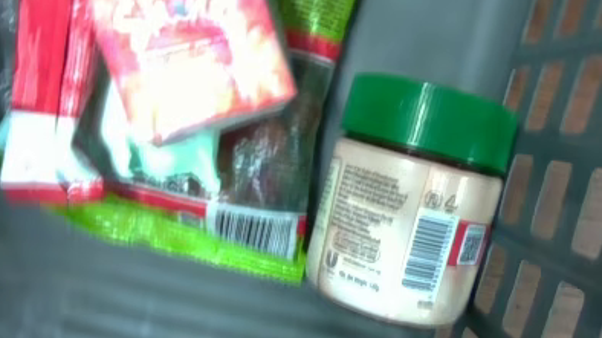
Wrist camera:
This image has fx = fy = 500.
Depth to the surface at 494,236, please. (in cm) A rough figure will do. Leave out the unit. 19
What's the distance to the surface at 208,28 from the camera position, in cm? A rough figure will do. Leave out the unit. 16
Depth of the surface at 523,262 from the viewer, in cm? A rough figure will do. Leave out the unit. 17
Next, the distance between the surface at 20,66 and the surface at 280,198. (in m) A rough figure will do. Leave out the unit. 0.10
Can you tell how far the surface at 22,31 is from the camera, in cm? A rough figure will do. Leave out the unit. 18
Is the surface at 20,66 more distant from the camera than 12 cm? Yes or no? yes
